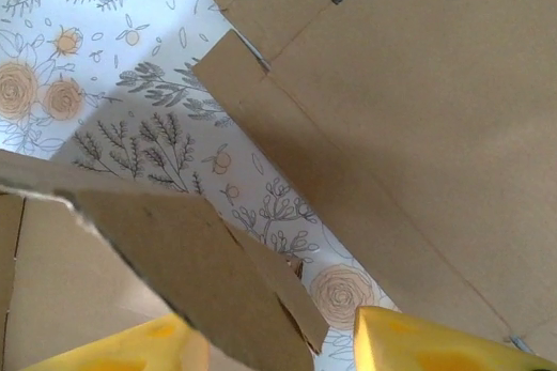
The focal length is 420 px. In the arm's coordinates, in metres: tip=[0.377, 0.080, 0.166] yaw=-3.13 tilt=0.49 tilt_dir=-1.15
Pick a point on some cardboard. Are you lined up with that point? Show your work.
Cardboard: pixel (433, 108)
Going straight down, the gripper lands at: (332, 230)
Gap right in the picture ~ 0.056 m
Gap up in the picture ~ 0.066 m
Picture right, in the arm's axes = (cos(yaw), sin(yaw)) = (cos(-3.13), sin(-3.13)) = (-1.000, -0.012)
Picture up, in the arm's axes = (-sin(yaw), cos(yaw)) = (0.012, -1.000)
Move = gap right * picture right + gap up * picture up = 0.056 * (-1.000, -0.012) + 0.066 * (0.012, -1.000) = (-0.055, -0.067) m
Target = tip + move = (0.377, 0.080) + (-0.055, -0.067) = (0.322, 0.013) m
Distance to move = sqrt((-0.055)**2 + (-0.067)**2) = 0.087 m
Lined up (within 0.02 m)? 0.087 >= 0.02, so no
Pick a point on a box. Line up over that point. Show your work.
Box: pixel (48, 284)
Going straight down, the gripper lands at: (332, 230)
Gap right in the picture ~ -0.193 m
Gap up in the picture ~ -0.040 m
Picture right, in the arm's axes = (cos(yaw), sin(yaw)) = (cos(-3.13), sin(-3.13)) = (-1.000, -0.012)
Picture up, in the arm's axes = (-sin(yaw), cos(yaw)) = (0.012, -1.000)
Move = gap right * picture right + gap up * picture up = -0.193 * (-1.000, -0.012) + (-0.040) * (0.012, -1.000) = (0.193, 0.042) m
Target = tip + move = (0.377, 0.080) + (0.193, 0.042) = (0.570, 0.122) m
Distance to move = sqrt(0.193**2 + 0.042**2) = 0.198 m
Already lined up (within 0.02 m)? 0.198 >= 0.02, so no
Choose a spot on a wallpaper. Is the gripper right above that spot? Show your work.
Wallpaper: pixel (74, 22)
Going straight down, the gripper lands at: (332, 230)
Gap right in the picture ~ -0.166 m
Gap up in the picture ~ 0.136 m
Picture right, in the arm's axes = (cos(yaw), sin(yaw)) = (cos(-3.13), sin(-3.13)) = (-1.000, -0.012)
Picture up, in the arm's axes = (-sin(yaw), cos(yaw)) = (0.012, -1.000)
Move = gap right * picture right + gap up * picture up = -0.166 * (-1.000, -0.012) + 0.136 * (0.012, -1.000) = (0.168, -0.134) m
Target = tip + move = (0.377, 0.080) + (0.168, -0.134) = (0.545, -0.054) m
Distance to move = sqrt(0.168**2 + (-0.134)**2) = 0.215 m
Lined up (within 0.02 m)? 0.215 >= 0.02, so no
